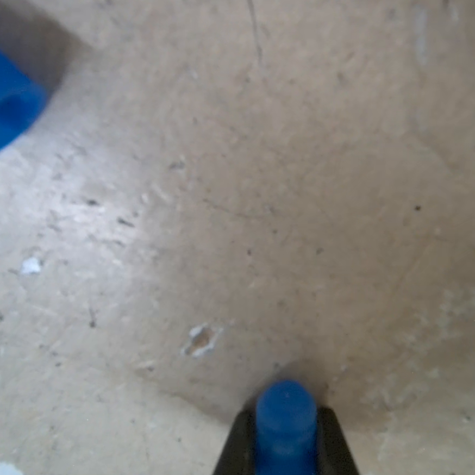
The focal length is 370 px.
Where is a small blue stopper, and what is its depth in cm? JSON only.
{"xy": [285, 442], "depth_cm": 7.9}
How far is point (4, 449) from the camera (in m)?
0.094
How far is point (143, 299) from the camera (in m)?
0.080
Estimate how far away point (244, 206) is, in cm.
7.3
